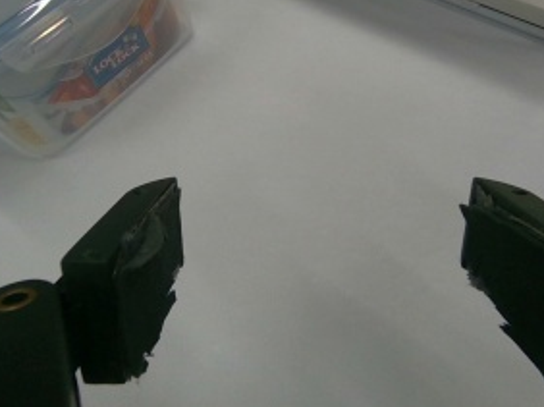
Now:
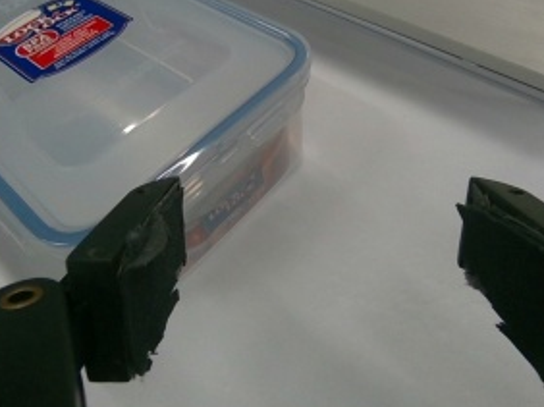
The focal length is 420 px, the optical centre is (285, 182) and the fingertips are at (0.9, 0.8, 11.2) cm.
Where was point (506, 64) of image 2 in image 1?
[512, 3]
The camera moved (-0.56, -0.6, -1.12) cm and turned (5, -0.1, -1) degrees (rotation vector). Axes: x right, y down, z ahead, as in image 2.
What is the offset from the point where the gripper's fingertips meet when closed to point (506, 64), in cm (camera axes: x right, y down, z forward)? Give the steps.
Same point in image 1: (512, 3)
Lens distortion: small, but there's too little parallax to triangulate reliably
Depth by eye ~ 23.0 cm
Right of the camera = (x - centre x) * depth / focal length = (506 - 285) * 23.0 / 420 = 12.1 cm
Down from the camera = (y - centre y) * depth / focal length = (64 - 182) * 23.0 / 420 = -6.5 cm
From the fingertips = (right, down, depth) - fingertips = (12.1, -6.5, 23.0) - (0.9, 0.8, 11.2) = (11.2, -7.3, 11.8) cm
Is that point where the fingertips would close? no
